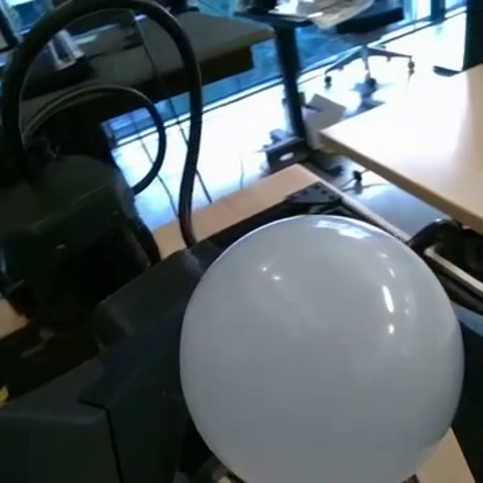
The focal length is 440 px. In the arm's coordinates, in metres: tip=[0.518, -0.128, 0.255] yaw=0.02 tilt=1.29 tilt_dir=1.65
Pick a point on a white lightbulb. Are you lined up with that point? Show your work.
White lightbulb: pixel (321, 334)
Spot straight below the gripper: (315, 315)
Offset right in the picture ≈ 0.002 m
Offset up in the picture ≈ -0.026 m
Picture right, in the arm's axes = (cos(yaw), sin(yaw)) = (cos(0.02), sin(0.02)) = (1.000, 0.020)
Picture up, in the arm's axes = (-sin(yaw), cos(yaw)) = (-0.020, 1.000)
Move = offset right × picture right + offset up × picture up = 0.002 × (1.000, 0.020) + (-0.026) × (-0.020, 1.000) = (0.003, -0.026) m
Goal = tip + move = (0.518, -0.128) + (0.003, -0.026) = (0.521, -0.154) m
Distance to move = √(0.003² + (-0.026)²) = 0.026 m
Lined up (within 0.02 m)? 0.026 ≥ 0.02, so no
